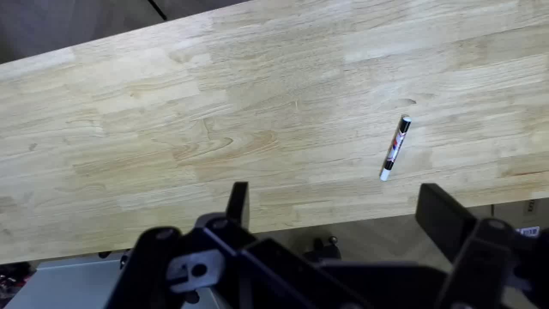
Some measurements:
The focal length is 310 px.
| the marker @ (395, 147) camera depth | 639 millimeters |
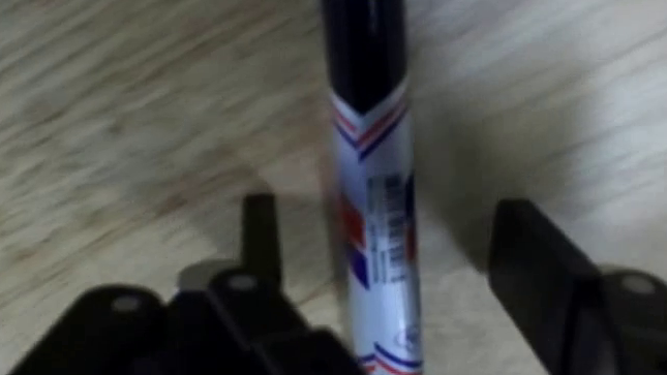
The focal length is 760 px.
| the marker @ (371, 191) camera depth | 150 millimeters |
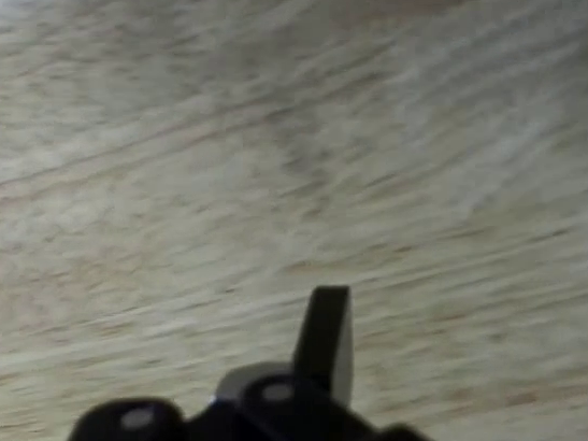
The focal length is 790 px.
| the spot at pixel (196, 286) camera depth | 223 millimeters |
